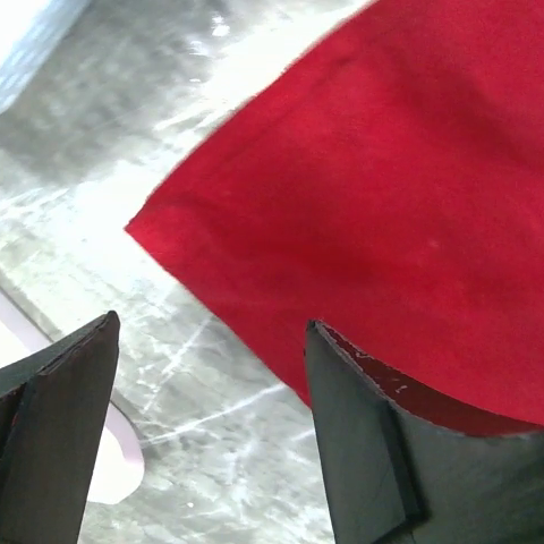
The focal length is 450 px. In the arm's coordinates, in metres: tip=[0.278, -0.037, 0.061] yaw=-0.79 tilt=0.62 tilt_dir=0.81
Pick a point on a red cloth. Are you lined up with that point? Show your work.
Red cloth: pixel (397, 197)
Where the gripper would land if lowered vertically: (218, 283)
Gap right in the picture ≈ 0.074 m
Gap up in the picture ≈ 0.041 m
Picture right, in the arm's axes = (cos(yaw), sin(yaw)) = (cos(-0.79), sin(-0.79)) = (0.704, -0.710)
Picture up, in the arm's axes = (-sin(yaw), cos(yaw)) = (0.710, 0.704)
Move = gap right × picture right + gap up × picture up = 0.074 × (0.704, -0.710) + 0.041 × (0.710, 0.704) = (0.081, -0.024) m
Goal = tip + move = (0.278, -0.037) + (0.081, -0.024) = (0.359, -0.061) m
Distance to move = √(0.081² + (-0.024)²) = 0.084 m
Lined up (within 0.02 m)? 0.084 ≥ 0.02, so no
